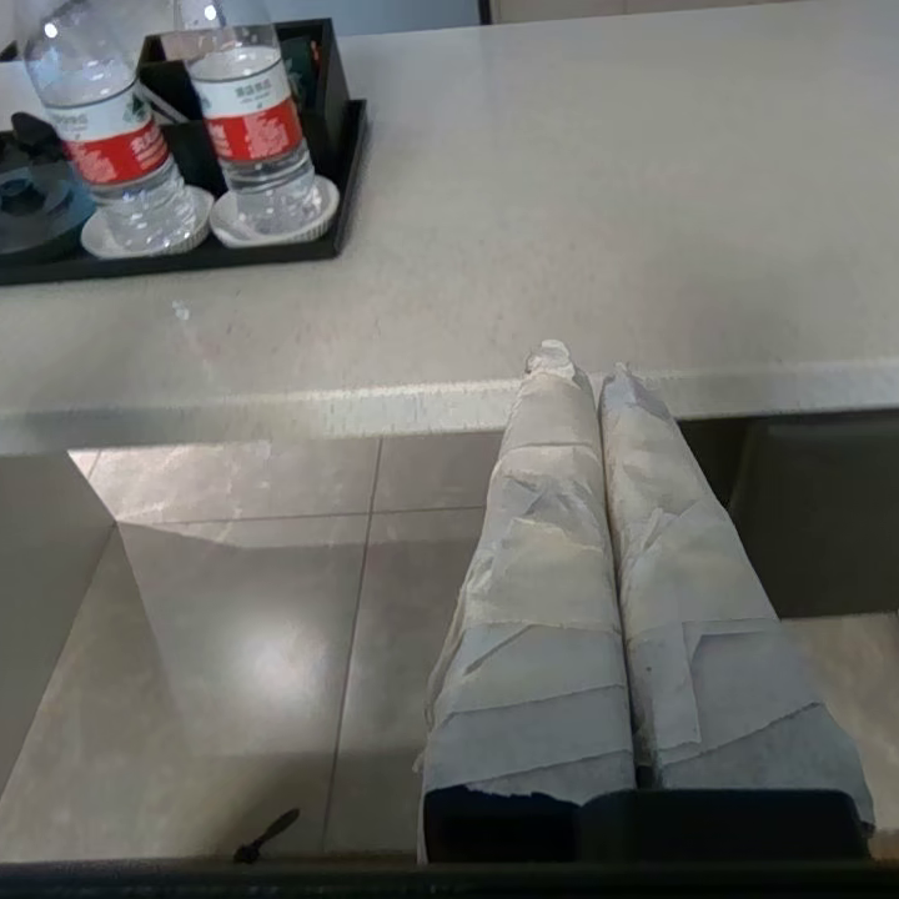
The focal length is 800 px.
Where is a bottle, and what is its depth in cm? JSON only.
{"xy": [75, 58], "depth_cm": 50.3}
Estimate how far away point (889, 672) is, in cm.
133.6
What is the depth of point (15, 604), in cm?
126.1
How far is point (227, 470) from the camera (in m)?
1.55
